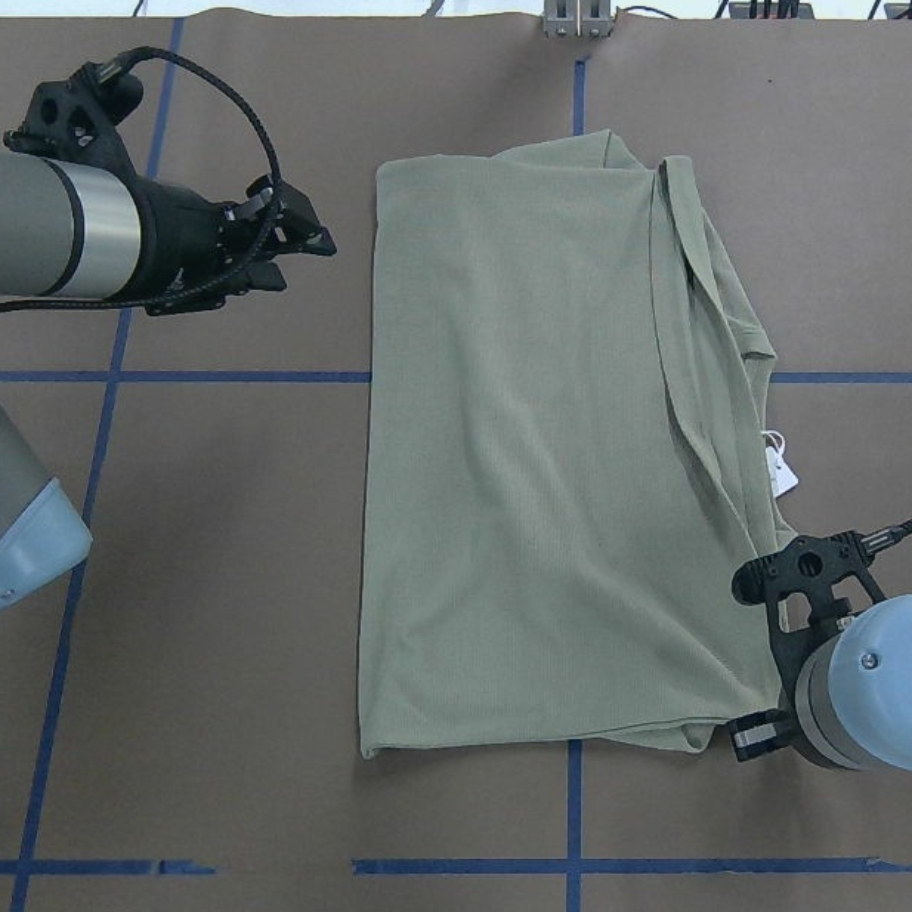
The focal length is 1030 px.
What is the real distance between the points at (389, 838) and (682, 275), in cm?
53.3
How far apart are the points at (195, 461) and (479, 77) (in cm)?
46.8
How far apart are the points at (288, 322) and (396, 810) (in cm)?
43.3
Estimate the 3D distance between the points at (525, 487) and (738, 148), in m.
0.404
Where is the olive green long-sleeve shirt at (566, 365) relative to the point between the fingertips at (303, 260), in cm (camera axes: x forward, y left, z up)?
11.6, -19.3, -6.3
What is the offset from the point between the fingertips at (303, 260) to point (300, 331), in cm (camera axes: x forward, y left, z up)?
13.5, 4.2, -3.1
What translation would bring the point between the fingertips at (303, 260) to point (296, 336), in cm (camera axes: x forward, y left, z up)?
13.4, 4.5, -3.5
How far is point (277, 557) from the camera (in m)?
0.838
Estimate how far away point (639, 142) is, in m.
0.986
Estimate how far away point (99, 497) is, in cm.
85.5
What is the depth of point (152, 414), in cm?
88.4
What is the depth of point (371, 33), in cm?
102.8
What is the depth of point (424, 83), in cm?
101.6
